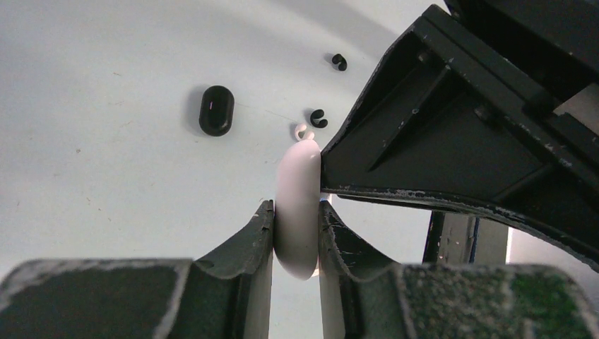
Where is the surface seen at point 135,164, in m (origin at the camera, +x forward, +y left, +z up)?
(0.351, 0.192, 0.006)

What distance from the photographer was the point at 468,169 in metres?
0.094

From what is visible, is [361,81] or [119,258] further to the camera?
[361,81]

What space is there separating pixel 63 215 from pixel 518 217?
39.2cm

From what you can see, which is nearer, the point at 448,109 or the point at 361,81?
the point at 448,109

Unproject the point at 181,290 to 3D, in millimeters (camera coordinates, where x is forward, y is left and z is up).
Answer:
(40, 16, -16)

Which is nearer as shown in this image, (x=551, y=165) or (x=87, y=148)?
(x=551, y=165)

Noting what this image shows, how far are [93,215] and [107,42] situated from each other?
217 millimetres

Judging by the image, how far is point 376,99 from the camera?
0.403 ft

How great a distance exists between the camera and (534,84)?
3.04 inches

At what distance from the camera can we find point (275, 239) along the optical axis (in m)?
0.134

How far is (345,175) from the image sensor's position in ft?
0.424

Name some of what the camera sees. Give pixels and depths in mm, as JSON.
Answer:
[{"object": "desk", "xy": [106, 183], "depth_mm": 337}, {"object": "black case", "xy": [216, 109], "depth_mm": 371}, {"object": "white charging case", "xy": [297, 201], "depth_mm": 133}]

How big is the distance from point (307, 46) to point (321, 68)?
0.041m

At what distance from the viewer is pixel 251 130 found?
0.402 meters

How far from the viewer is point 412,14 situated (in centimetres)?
54.7

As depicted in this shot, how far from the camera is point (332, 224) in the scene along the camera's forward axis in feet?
0.364

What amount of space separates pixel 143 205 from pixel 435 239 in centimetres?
39.1
